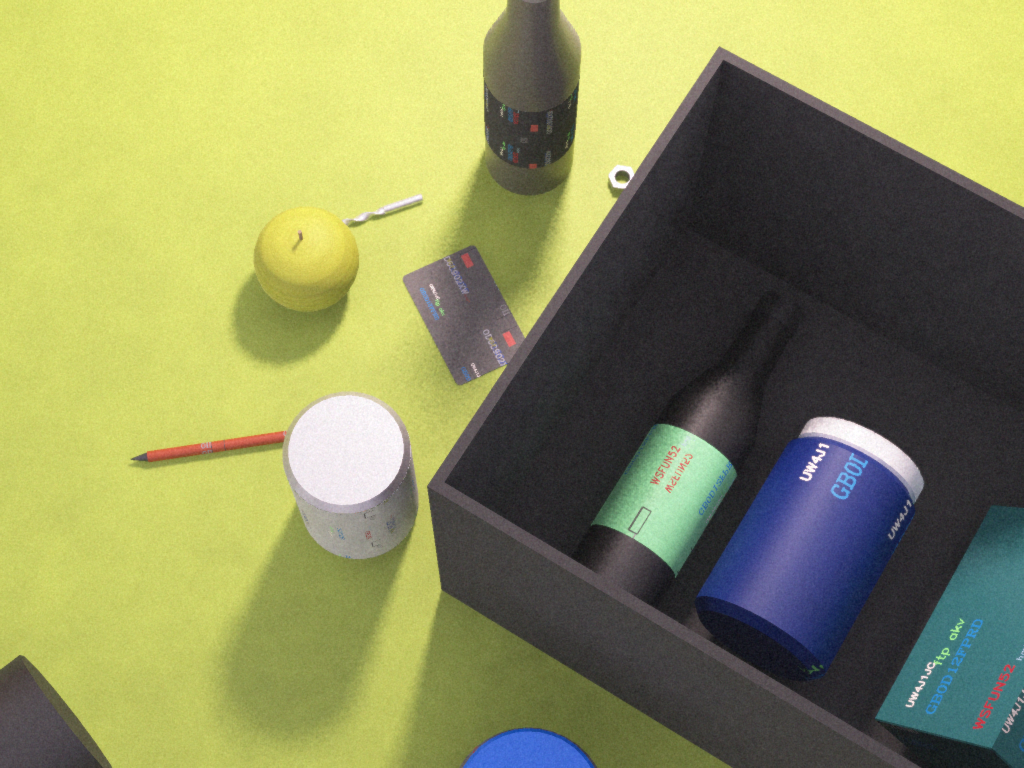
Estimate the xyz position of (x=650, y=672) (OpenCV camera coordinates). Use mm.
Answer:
(76, 158, 984)

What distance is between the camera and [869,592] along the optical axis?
1058mm

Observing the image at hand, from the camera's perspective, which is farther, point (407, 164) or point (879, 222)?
point (407, 164)

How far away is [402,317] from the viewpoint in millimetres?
1178

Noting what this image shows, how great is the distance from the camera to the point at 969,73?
1.243 meters

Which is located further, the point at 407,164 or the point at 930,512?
the point at 407,164

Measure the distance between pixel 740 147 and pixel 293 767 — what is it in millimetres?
456

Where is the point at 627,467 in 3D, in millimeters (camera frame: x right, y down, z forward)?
(71, 51, 1101)

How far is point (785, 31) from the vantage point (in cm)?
125.4

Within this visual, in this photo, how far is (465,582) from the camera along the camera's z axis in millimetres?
1056

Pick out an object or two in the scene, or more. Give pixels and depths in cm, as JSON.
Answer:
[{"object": "bottle", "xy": [688, 461], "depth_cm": 107.9}]

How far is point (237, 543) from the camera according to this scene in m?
1.125

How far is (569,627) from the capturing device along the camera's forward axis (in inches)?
39.45

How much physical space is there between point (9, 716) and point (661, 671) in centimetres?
35.7

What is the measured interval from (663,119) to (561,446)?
247 millimetres

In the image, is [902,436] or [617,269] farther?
[902,436]

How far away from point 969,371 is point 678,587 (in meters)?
0.234

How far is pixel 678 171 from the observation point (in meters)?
1.054
